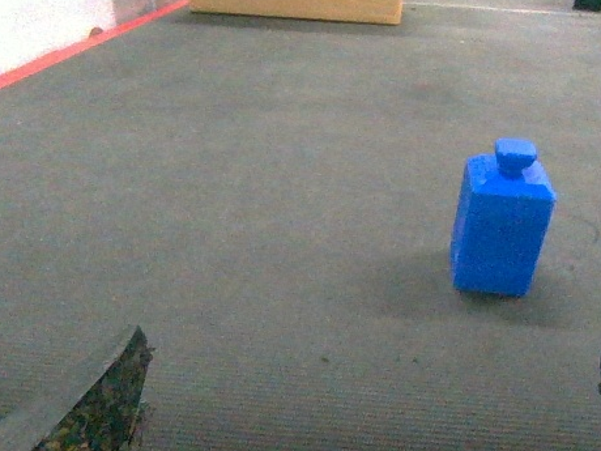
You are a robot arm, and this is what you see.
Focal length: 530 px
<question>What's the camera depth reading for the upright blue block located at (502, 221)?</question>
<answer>11.5 inches</answer>
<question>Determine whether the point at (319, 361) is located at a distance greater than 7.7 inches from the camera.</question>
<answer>yes</answer>
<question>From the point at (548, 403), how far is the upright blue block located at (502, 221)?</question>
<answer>3.9 inches</answer>
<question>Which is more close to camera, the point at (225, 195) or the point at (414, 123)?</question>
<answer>the point at (225, 195)</answer>
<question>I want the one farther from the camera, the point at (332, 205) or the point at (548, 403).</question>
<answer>the point at (332, 205)</answer>
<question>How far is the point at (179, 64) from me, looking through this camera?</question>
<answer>31.1 inches</answer>
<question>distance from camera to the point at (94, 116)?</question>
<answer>23.3 inches</answer>
